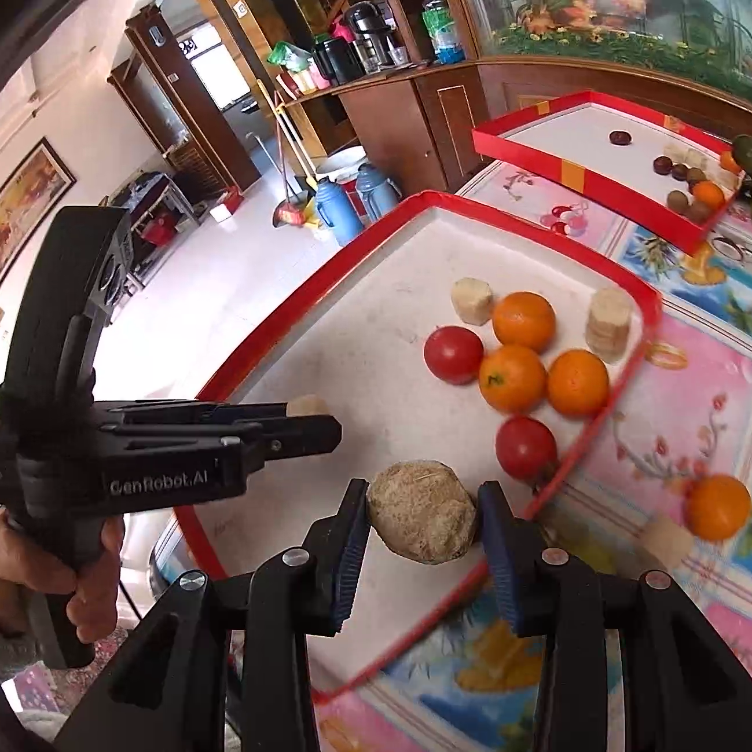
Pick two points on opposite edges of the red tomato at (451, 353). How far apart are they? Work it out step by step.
Real size ≈ 3.1 cm
Edges: (443, 380), (461, 327)
Size in the image = √((461 − 443)² + (380 − 327)²) = 56 px
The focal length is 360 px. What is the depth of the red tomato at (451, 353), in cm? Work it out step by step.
Distance from the camera = focal length × real size ÷ size in the image = 360 × 3.1 ÷ 56 = 19.9 cm
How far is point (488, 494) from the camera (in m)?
0.110
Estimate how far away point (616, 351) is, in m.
0.181
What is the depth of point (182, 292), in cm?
204.3
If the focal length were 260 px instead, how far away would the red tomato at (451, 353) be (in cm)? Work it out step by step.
Distance from the camera = focal length × real size ÷ size in the image = 260 × 3.1 ÷ 56 = 14.4 cm
